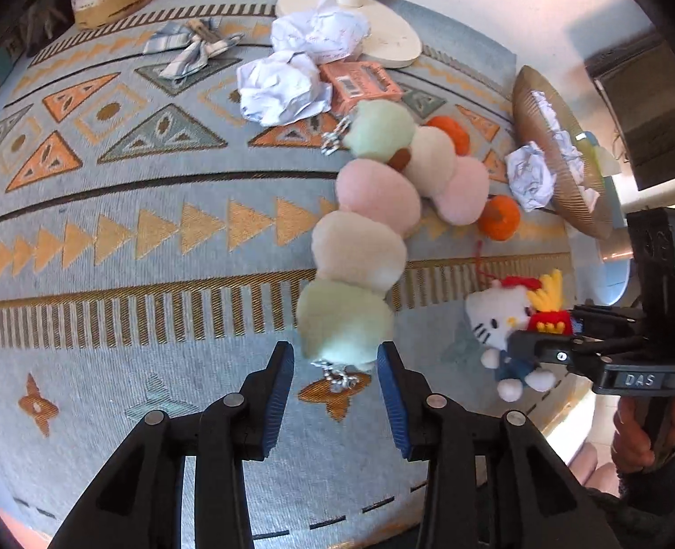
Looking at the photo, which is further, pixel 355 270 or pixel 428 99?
pixel 428 99

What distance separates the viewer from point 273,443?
7.2 centimetres

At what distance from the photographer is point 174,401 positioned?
0.111 metres

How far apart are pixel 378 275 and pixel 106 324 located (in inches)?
5.74

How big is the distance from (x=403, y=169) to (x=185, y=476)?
22.7 centimetres

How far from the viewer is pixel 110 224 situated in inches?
4.25

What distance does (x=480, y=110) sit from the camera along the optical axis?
24.7 cm

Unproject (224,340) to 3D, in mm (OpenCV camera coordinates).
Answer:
(-57, 33, 126)

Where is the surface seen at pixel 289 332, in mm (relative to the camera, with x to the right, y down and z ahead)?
(-25, 30, 139)

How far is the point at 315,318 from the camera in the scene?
118mm

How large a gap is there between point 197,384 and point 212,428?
6.9 centimetres

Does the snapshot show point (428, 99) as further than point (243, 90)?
Yes

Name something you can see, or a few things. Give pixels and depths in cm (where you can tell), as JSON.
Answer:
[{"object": "pink box", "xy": [358, 83], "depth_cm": 15.7}, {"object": "bow clip", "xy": [195, 45]}, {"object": "white cat plush", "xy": [496, 316], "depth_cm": 15.5}, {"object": "patterned blue mat", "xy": [159, 231], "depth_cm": 12.0}]

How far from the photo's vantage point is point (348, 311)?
123mm

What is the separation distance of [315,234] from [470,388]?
0.547 ft

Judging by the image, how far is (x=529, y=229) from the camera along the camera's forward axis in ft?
0.802

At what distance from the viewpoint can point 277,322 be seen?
13.8 centimetres
